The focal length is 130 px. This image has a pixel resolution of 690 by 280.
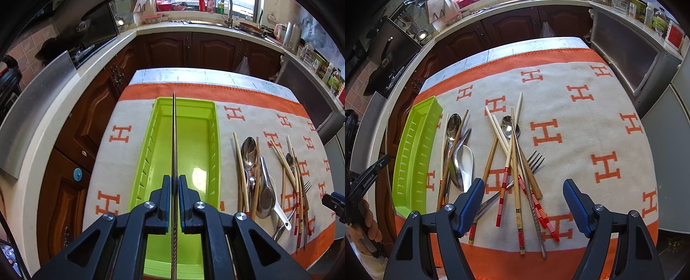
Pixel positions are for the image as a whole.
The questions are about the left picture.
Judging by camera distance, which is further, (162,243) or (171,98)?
(171,98)

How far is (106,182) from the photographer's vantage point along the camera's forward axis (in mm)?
217

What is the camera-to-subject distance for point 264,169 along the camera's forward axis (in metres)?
0.199

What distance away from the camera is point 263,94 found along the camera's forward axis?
327 millimetres

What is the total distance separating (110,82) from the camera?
453mm

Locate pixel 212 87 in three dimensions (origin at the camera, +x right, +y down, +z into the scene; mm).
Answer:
(115, -166, 338)

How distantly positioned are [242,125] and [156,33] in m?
0.785

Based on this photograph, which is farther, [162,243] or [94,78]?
[94,78]

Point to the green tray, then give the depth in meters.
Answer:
(217, 137), 0.203 meters

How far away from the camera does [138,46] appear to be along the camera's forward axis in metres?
0.674

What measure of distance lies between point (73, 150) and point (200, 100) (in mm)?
338

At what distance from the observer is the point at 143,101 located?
32.0 centimetres

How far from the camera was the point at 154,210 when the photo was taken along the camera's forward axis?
0.233 feet

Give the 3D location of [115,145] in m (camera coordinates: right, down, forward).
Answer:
(-0.117, -0.002, 0.257)

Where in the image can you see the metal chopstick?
(174,137)

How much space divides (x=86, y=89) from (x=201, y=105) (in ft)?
1.089

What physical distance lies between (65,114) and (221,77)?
0.464 meters

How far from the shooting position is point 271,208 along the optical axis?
16.0cm

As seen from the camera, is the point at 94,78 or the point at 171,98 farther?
the point at 94,78
